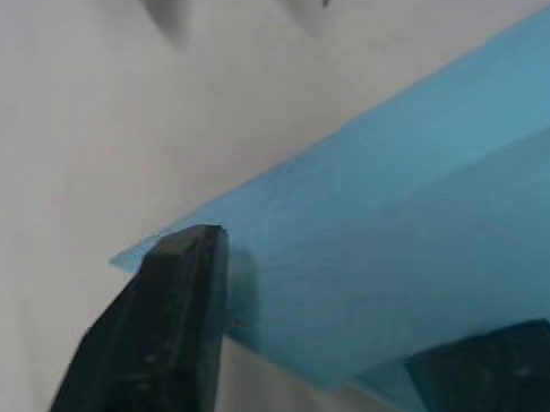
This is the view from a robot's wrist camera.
what is distance between the spot at pixel 327,222 and the spot at pixel 331,68
(A) 30 mm
(B) 52 mm
(C) 17 mm
(D) 10 mm
Answer:
B
Estimate the distance between the camera and the spot at pixel 331,68.
(A) 228 mm
(B) 123 mm
Answer:
B
I'd like the distance from the camera to the spot at pixel 400,52.
(A) 202 mm
(B) 113 mm
Answer:
B
What's the distance to the spot at pixel 264,303 from the camera position?
(A) 149 mm
(B) 92 mm
Answer:
B
How far apart are the spot at pixel 400,52 and the spot at pixel 197,290 in real space, point to point?
(A) 81 mm
(B) 40 mm
Answer:
A
Length of the straight line joining the spot at pixel 264,303 and the spot at pixel 112,379?
(A) 24 mm
(B) 69 mm
(C) 40 mm
(D) 14 mm
Answer:
C
